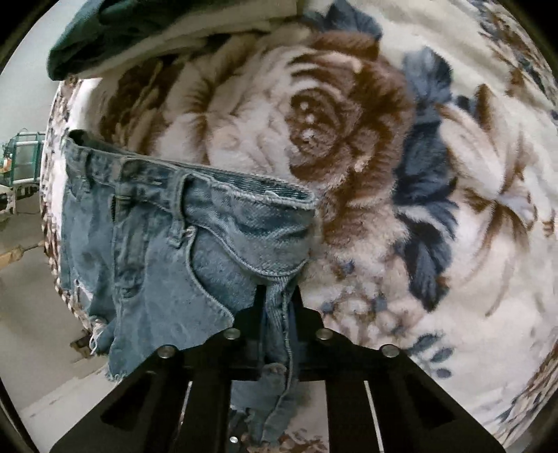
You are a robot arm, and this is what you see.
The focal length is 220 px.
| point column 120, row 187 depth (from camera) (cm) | 14.0 |
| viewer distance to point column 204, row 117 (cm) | 12.3 |
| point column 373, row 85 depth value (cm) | 8.7 |
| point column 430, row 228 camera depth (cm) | 9.4 |
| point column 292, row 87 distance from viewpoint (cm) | 10.2 |
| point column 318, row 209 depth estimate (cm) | 11.1 |
